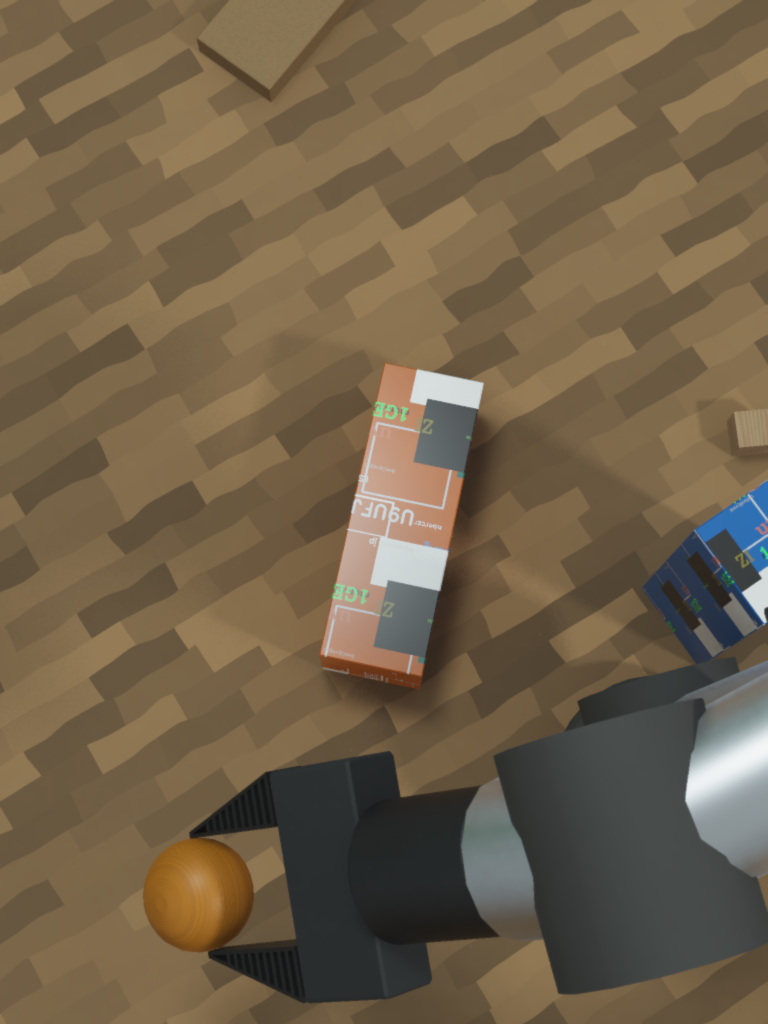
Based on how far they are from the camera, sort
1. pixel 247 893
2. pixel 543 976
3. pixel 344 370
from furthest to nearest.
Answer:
pixel 344 370 > pixel 543 976 > pixel 247 893

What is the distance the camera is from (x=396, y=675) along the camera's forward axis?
1.131 m

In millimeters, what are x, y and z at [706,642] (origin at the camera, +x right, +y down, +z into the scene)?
(216, 88, 1128)

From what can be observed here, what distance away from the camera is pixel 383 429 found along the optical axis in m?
1.144

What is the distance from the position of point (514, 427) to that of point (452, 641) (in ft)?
0.538

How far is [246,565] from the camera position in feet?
3.953

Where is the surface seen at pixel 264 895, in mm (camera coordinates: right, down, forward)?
(-82, 264, 1157)

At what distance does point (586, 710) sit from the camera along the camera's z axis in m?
1.044

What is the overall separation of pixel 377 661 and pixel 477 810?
0.313 metres

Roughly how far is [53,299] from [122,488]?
0.506ft

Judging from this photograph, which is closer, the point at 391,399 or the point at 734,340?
the point at 391,399

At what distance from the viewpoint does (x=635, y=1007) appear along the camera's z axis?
114.1cm

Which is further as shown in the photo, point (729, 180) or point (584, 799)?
point (729, 180)

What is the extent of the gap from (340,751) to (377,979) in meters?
0.330

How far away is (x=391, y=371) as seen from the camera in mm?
1153

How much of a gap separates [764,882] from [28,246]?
2.307 feet

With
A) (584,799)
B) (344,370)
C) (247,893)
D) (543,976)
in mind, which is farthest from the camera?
(344,370)

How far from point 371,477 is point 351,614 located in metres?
0.095

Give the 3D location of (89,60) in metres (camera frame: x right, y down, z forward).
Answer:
(-0.226, -0.346, 1.287)

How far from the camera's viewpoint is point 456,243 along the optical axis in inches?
49.45

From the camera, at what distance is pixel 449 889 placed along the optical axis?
0.807m

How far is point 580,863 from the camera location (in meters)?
0.743

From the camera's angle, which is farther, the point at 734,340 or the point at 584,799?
the point at 734,340
